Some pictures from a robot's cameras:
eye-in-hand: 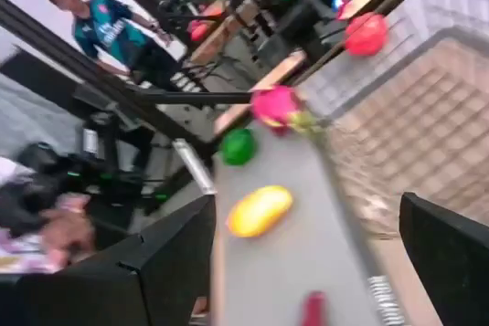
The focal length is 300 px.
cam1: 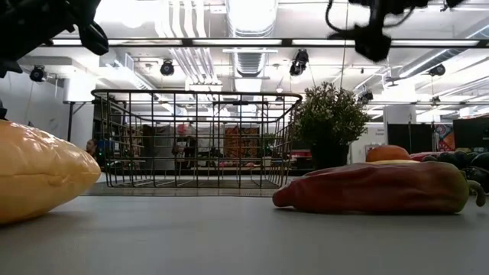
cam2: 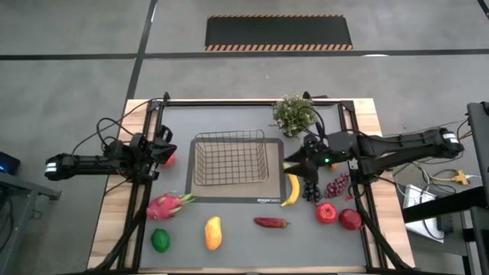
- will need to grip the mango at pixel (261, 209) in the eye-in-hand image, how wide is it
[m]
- 0.064 meters
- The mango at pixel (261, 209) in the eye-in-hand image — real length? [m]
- 0.115 meters
